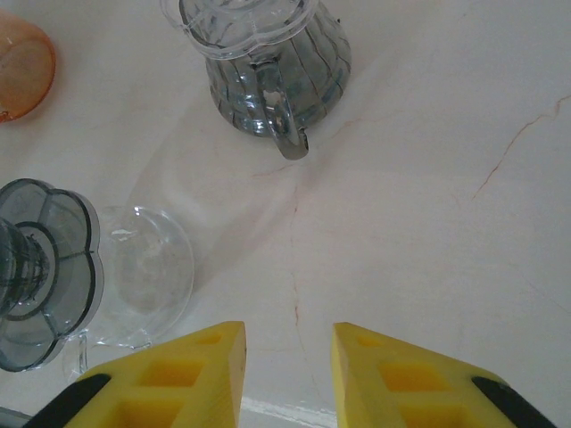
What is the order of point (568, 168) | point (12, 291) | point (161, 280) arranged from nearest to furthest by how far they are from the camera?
1. point (12, 291)
2. point (568, 168)
3. point (161, 280)

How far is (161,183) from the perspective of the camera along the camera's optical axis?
0.295 m

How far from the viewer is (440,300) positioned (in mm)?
230

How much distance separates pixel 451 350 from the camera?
0.222 m

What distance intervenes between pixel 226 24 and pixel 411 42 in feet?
0.504

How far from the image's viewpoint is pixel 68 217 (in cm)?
18.9

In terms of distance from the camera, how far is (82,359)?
0.284 m

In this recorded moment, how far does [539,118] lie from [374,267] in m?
0.151

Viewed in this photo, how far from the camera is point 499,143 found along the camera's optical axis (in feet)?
0.781

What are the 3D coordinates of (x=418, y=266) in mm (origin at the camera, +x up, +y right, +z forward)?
(-35, 91, 237)

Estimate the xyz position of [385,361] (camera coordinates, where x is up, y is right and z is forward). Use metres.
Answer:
(-0.030, 0.021, 0.070)

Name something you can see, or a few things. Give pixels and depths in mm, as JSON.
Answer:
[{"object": "grey ribbed jug", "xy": [268, 80], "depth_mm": 194}]

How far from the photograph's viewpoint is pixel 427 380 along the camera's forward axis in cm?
6.9

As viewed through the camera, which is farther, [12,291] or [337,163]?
[337,163]

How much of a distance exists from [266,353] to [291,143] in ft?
0.490

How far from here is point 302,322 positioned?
0.815 feet

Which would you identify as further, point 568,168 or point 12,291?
point 568,168

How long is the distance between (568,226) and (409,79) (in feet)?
0.475
